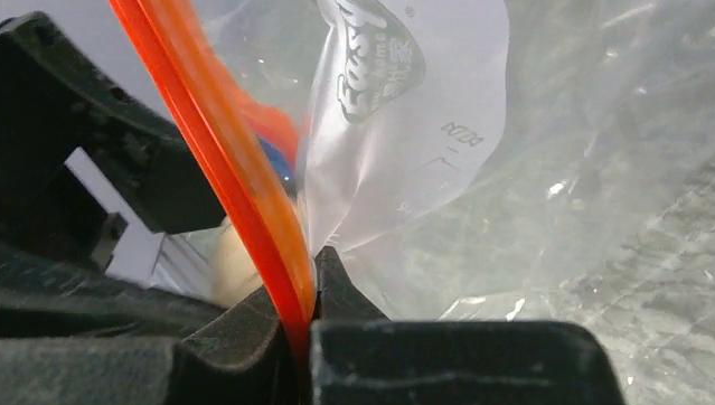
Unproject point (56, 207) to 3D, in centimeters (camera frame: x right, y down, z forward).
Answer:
(-11.4, 0.2, 17.7)

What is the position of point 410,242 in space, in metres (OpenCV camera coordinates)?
(0.046, 0.035, 0.440)

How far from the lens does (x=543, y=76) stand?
0.378 meters

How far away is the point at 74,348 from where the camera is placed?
3.3cm

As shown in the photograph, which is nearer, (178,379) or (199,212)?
(178,379)

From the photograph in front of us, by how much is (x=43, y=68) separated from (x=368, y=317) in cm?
15.1

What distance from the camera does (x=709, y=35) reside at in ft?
1.018

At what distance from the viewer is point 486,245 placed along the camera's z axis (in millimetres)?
394

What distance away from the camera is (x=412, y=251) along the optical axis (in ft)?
1.439

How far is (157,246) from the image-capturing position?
0.748 m

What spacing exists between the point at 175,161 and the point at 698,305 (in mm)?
307

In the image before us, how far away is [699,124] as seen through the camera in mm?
309

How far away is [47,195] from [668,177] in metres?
0.344

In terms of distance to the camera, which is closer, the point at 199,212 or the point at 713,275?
the point at 199,212

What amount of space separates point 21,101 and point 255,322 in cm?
14.2

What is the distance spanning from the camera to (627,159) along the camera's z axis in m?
0.333

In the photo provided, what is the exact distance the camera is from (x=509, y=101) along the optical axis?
1.292 feet

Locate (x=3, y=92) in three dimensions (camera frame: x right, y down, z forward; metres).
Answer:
(-0.123, -0.038, 0.161)

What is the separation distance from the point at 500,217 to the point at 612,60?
13.6 centimetres

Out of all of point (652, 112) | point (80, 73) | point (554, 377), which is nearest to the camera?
point (554, 377)

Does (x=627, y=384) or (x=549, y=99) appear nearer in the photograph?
(x=627, y=384)

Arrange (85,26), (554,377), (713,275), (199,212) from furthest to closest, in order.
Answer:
1. (85,26)
2. (713,275)
3. (199,212)
4. (554,377)

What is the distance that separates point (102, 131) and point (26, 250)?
0.163ft
